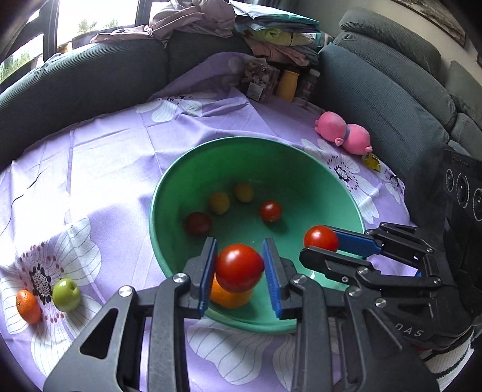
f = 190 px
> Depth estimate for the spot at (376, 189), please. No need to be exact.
37 centimetres
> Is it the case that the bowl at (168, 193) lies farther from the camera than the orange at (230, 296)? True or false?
true
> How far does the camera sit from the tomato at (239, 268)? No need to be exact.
10 centimetres
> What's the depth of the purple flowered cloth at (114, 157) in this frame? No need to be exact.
25 centimetres
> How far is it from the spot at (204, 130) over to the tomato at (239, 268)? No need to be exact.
26 centimetres
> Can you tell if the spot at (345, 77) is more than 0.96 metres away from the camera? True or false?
false
